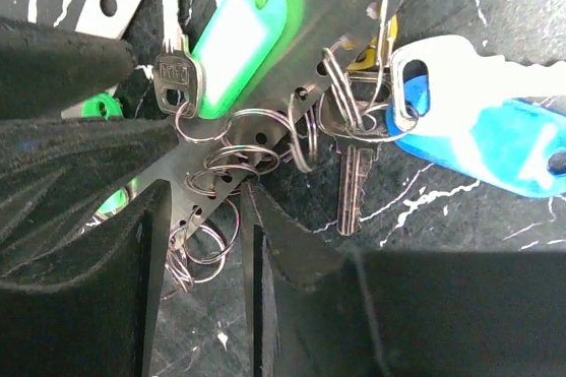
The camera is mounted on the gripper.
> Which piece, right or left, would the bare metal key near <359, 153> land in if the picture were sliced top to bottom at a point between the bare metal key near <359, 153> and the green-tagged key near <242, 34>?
right
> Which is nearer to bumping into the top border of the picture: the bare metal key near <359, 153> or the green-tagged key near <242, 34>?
the green-tagged key
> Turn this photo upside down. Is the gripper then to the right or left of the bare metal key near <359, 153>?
right
